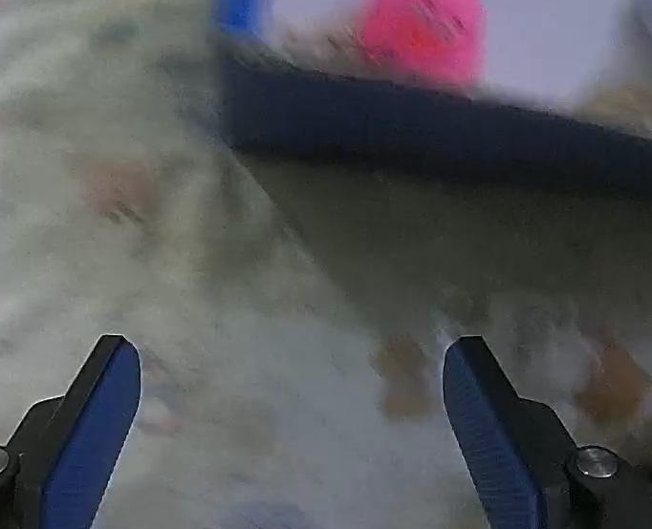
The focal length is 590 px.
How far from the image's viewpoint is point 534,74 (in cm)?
22.0

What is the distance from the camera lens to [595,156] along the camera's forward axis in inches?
5.22

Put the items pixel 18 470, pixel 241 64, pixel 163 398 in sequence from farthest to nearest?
pixel 163 398 > pixel 241 64 > pixel 18 470

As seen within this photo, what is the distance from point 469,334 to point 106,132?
14.3cm

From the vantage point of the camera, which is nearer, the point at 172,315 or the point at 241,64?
the point at 241,64

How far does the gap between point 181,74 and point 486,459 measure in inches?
6.47

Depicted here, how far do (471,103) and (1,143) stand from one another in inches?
6.44

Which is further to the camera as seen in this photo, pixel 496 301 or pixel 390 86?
pixel 496 301

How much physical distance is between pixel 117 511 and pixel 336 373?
8.2 cm

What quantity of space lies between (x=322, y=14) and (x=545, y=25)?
0.10 metres

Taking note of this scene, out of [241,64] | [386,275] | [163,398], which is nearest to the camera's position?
[241,64]

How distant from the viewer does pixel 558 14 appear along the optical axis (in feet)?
0.73

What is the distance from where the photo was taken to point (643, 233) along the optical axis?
0.22m

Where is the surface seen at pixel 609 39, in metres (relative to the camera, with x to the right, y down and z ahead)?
(0.127, -0.095, 0.225)

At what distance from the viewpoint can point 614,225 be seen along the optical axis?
219 millimetres

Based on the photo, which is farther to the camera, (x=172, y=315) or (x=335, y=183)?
(x=335, y=183)

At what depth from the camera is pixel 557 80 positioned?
0.726 feet

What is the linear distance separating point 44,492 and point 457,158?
0.451 feet

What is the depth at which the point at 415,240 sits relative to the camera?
20.4 centimetres

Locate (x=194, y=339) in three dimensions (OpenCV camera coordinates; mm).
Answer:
(-41, 24, 182)

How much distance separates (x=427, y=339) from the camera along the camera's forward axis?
19.6cm

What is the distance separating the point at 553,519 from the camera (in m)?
0.07

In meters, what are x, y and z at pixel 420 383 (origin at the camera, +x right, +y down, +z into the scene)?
(0.031, 0.040, 0.192)
